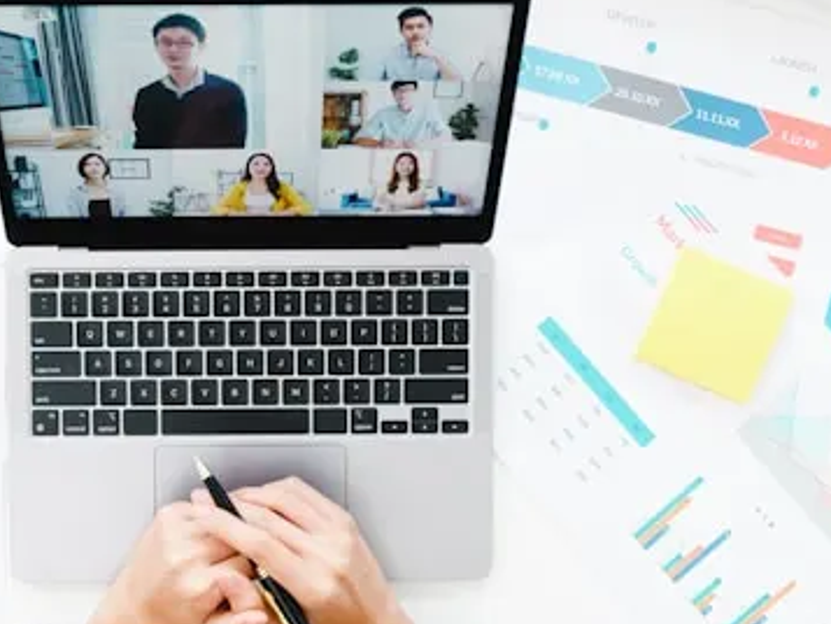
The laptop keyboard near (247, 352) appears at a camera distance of 94 cm.
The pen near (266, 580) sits 90 cm from the camera.
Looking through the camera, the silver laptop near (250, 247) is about 93 cm away.
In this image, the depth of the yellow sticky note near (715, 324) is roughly 97 cm.
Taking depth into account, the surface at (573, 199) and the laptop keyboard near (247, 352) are 23 cm apart.
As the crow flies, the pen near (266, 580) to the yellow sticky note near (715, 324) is 33 cm.
